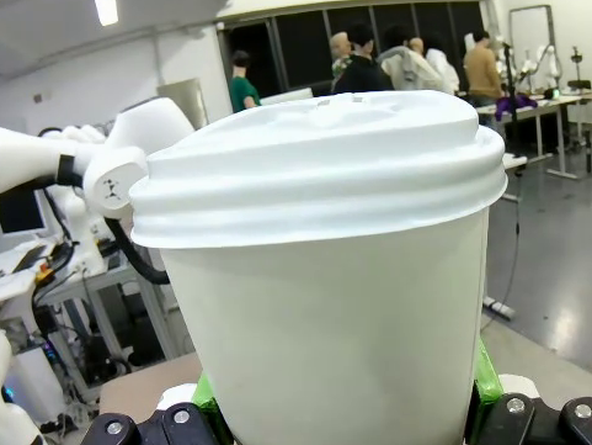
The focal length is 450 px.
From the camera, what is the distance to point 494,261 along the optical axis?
2.901 metres

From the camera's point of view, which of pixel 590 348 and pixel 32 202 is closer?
pixel 590 348

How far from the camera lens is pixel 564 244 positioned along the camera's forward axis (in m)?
2.853

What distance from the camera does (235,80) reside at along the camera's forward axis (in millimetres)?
4372

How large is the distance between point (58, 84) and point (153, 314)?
5.177m

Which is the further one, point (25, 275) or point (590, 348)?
point (25, 275)

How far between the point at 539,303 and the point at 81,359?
2566mm

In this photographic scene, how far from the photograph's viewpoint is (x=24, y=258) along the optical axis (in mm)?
2484

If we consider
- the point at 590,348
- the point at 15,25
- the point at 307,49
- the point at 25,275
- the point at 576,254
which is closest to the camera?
the point at 590,348

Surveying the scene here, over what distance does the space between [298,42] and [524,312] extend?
18.367 feet

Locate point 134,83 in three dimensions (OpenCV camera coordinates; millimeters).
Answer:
(-2387, -2038, 6104)

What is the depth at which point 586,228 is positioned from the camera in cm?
298.9

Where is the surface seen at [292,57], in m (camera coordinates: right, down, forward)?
(-0.077, -2.544, 6.611)

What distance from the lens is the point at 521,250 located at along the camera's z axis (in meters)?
2.948

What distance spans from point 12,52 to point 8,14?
5.624 ft

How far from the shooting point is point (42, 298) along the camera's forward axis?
1964mm

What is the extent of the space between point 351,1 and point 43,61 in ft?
15.614

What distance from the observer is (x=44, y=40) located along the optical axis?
4.375 meters

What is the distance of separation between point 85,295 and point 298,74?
5.441m

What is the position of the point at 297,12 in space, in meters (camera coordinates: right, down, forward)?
(-0.012, -3.263, 6.483)

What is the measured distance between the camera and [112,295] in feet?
7.988

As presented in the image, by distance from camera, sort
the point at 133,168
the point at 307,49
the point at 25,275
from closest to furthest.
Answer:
the point at 133,168, the point at 25,275, the point at 307,49

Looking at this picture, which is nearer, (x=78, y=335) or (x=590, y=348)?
(x=590, y=348)
